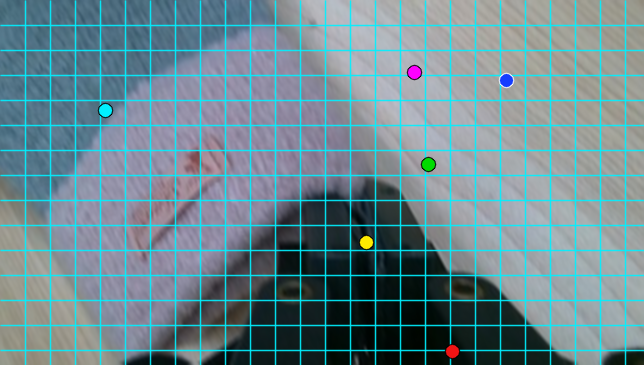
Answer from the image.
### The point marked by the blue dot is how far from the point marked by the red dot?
13.0cm

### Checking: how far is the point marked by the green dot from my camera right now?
15.8cm

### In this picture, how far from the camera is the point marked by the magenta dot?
16.9cm

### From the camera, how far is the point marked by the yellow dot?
8.8cm

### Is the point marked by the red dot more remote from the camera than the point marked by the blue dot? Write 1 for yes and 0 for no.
0

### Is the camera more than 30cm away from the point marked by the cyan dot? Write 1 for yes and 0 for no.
0

